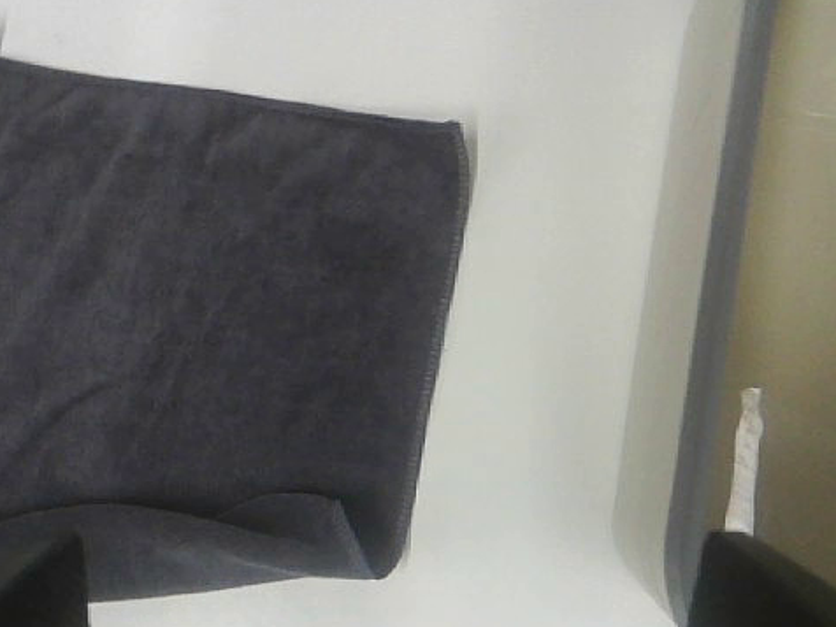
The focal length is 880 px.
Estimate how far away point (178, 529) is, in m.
0.43
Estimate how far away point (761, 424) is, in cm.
43.4
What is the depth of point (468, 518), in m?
0.44
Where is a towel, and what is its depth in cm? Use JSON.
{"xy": [160, 309], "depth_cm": 47.6}
